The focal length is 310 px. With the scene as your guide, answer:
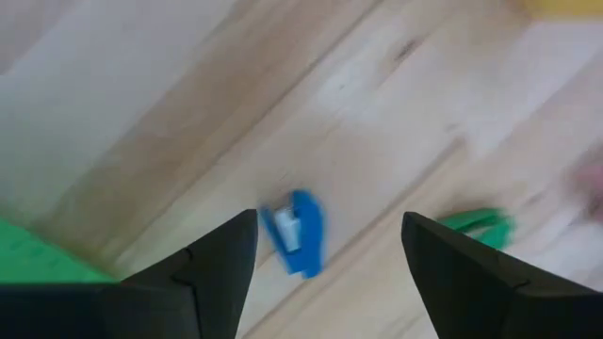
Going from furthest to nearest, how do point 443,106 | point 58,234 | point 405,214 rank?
point 443,106 > point 58,234 > point 405,214

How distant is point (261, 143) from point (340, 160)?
3.8 centimetres

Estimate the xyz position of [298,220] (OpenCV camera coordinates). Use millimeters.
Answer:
(-1, 22, 135)

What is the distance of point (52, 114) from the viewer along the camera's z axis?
0.381 ft

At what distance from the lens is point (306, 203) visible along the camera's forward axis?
136mm

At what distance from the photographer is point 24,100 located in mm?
113

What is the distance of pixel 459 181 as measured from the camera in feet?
0.527

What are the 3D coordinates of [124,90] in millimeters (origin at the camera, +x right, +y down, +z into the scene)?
(-70, -32, 119)

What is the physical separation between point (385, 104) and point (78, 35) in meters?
0.127

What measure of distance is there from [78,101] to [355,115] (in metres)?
0.114

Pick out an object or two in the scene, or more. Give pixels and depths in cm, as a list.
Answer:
- small blue stapler (301, 232): 13.5 cm

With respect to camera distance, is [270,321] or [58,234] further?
[270,321]

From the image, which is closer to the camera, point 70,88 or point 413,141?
point 70,88

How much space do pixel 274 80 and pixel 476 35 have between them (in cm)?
9.8

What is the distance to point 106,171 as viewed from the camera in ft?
0.410

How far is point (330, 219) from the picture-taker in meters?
0.151

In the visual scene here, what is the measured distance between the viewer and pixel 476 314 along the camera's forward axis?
68 mm

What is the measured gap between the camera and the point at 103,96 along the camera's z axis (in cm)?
11.8
